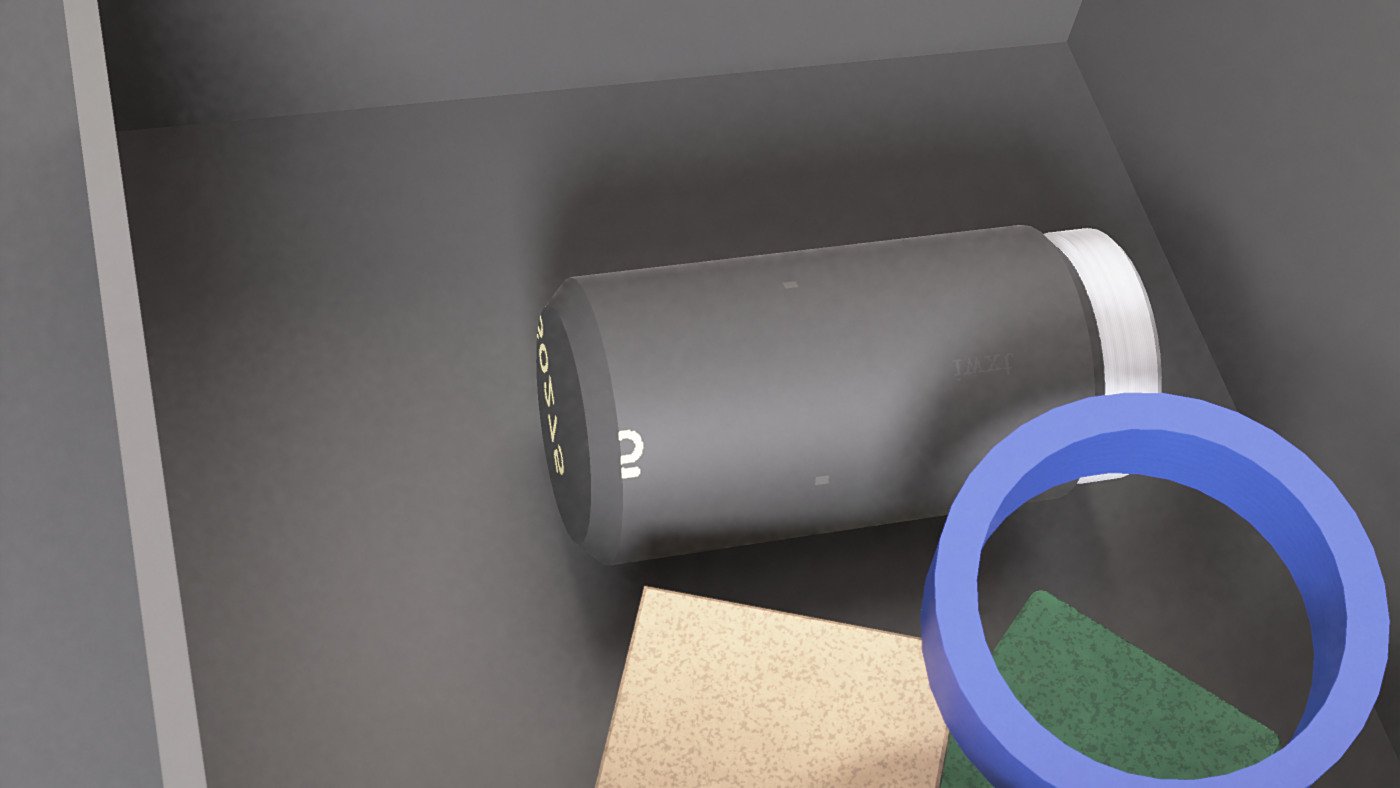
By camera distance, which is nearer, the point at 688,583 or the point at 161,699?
the point at 161,699

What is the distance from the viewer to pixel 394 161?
620 mm

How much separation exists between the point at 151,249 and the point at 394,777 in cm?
16.7

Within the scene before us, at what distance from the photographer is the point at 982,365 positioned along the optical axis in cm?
52.4

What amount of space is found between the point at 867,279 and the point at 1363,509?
139 mm

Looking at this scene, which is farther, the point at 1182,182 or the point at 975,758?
the point at 1182,182

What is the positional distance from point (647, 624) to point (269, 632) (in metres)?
0.105

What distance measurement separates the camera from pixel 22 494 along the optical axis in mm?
547

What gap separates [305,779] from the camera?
51.0cm

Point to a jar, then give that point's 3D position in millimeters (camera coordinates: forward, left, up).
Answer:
(822, 382), at (514, -28, 3)

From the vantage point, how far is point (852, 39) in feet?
2.160

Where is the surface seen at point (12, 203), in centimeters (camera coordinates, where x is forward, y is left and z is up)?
(59.8, 18.5, 5.1)

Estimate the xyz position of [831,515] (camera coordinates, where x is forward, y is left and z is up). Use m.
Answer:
(0.531, -0.031, -0.029)

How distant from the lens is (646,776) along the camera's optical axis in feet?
1.526

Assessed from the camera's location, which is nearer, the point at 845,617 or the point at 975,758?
the point at 975,758

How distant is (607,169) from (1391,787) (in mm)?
267

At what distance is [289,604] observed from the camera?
535mm

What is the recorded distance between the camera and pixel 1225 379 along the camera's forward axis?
24.14 inches
